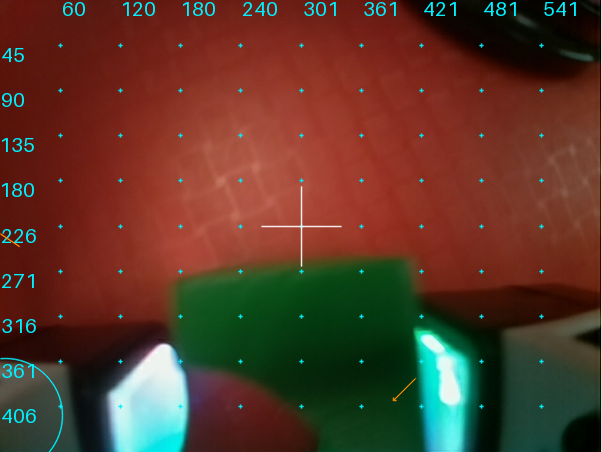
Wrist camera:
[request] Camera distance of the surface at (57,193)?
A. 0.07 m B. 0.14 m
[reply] A.
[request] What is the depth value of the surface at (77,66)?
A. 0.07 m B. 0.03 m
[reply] A.
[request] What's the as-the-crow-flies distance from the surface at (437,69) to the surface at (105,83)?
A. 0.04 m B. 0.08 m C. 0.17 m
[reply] B.
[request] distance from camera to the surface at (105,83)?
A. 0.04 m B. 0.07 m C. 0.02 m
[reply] B.
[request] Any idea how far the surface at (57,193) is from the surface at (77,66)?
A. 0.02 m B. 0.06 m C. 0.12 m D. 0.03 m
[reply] D.
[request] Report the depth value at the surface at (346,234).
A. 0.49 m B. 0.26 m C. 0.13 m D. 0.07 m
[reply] D.
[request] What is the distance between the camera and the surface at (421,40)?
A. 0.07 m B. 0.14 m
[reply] A.
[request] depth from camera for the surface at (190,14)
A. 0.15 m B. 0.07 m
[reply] B.
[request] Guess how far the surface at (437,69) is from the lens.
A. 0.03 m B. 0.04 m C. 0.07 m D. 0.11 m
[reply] C.
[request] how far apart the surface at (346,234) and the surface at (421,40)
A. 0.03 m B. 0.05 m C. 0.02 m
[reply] B.
